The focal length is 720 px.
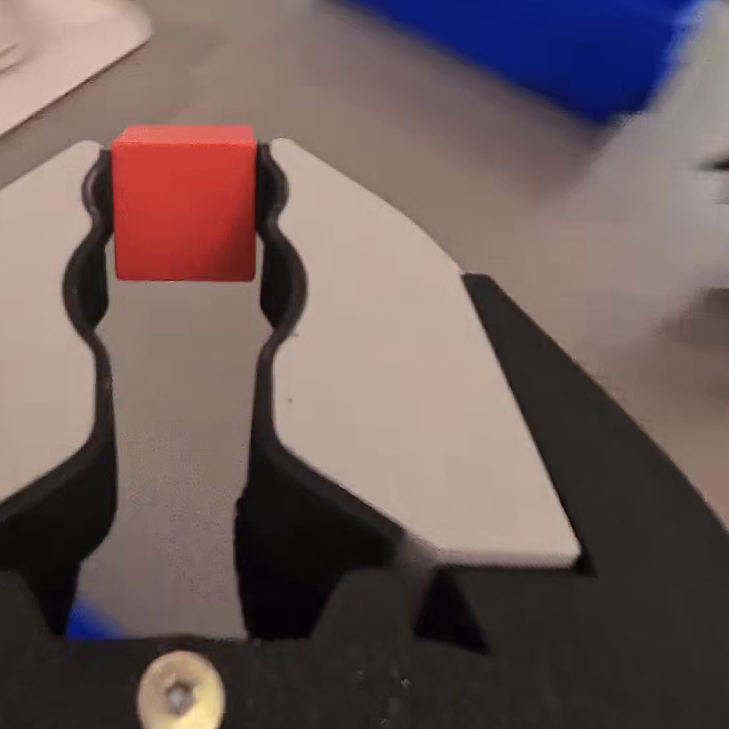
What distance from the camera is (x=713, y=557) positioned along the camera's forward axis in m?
0.076

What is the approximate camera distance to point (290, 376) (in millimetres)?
81

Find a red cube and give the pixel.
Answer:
[184, 218]

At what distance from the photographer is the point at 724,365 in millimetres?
480

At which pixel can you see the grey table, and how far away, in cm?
(262, 52), 51.3 cm

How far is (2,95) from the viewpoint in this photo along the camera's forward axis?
1.323ft

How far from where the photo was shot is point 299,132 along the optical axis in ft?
1.568

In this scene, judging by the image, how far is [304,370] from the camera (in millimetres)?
83

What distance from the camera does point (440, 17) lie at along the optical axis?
0.553 m
